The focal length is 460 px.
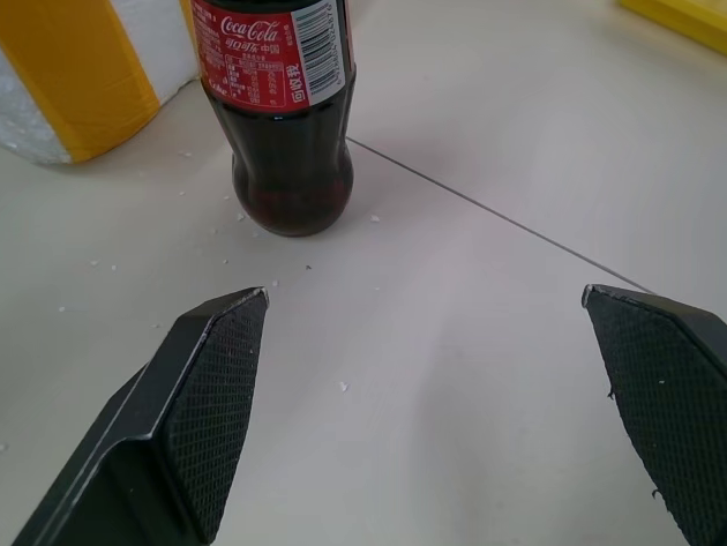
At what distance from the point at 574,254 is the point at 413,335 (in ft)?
0.330

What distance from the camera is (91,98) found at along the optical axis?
0.693 ft

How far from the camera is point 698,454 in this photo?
0.066m

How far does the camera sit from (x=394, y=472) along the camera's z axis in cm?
17.7

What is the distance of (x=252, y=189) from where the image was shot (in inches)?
7.77

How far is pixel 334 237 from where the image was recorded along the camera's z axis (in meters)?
0.233

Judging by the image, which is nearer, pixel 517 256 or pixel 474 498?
pixel 474 498

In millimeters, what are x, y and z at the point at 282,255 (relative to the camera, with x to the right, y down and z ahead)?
(-40, -9, 225)

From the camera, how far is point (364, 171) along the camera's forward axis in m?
0.256

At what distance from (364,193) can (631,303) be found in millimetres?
178

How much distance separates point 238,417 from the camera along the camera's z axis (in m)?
0.080

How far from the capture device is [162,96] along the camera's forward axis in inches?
9.81

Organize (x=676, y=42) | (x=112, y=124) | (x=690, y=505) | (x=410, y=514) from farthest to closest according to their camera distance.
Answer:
(x=676, y=42) > (x=112, y=124) > (x=410, y=514) > (x=690, y=505)

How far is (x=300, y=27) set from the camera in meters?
0.136

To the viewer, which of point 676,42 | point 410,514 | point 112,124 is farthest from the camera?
point 676,42

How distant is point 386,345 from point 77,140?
17.8 cm

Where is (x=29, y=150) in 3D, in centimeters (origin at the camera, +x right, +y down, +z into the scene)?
(-15.6, -5.7, 20.9)

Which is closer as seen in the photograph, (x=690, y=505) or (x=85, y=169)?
(x=690, y=505)

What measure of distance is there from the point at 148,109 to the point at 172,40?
0.123ft

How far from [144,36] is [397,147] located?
0.142 m

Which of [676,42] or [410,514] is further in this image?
[676,42]

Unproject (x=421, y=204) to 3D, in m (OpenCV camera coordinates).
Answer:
(0.032, -0.037, 0.248)
